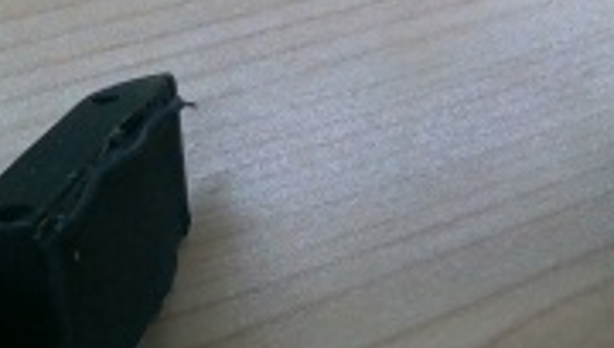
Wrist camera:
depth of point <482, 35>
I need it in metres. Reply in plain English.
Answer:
Along the camera's viewing axis, point <482, 35> is 0.116 meters out.
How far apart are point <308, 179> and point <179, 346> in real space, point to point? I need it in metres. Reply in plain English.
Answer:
The direct distance between point <308, 179> and point <179, 346> works out to 0.028 meters.
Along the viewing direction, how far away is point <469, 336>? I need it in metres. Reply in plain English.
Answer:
In this image, the depth of point <469, 336> is roughly 0.100 meters.
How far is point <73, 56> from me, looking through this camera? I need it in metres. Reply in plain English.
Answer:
Relative to the camera, point <73, 56> sits at a depth of 0.120 meters.
